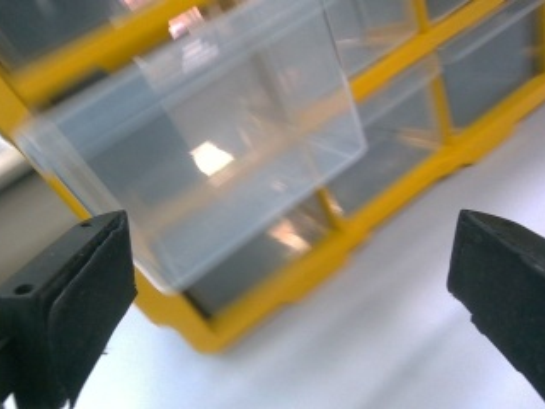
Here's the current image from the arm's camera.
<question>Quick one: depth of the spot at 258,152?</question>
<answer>15.4 cm.</answer>
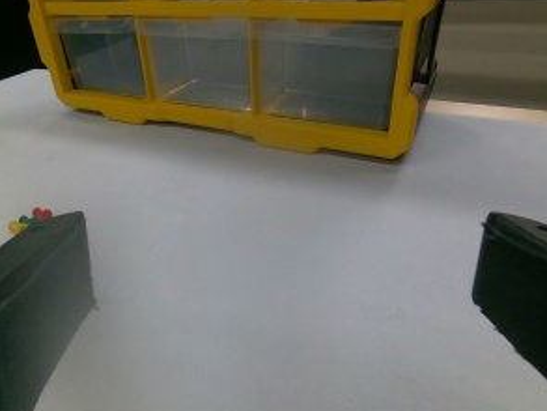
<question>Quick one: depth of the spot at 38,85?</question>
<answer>55.6 cm.</answer>
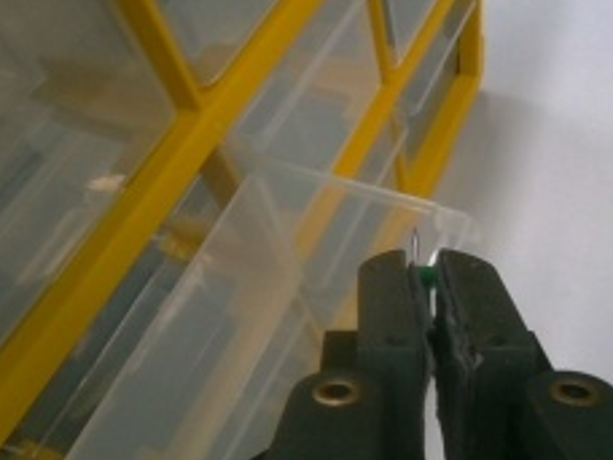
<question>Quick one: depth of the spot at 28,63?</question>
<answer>14.2 cm.</answer>
